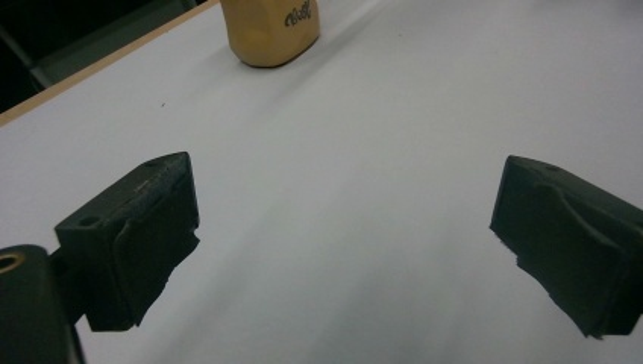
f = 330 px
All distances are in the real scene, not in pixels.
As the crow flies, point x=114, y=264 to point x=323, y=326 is 8.8 cm.
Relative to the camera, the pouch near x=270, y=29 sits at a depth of 25.8 cm.
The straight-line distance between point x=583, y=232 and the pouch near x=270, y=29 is 25.0 cm.
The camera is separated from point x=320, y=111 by 22.9 cm.
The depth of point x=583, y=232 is 6.7 cm.
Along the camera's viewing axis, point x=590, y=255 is 6.5 cm out.
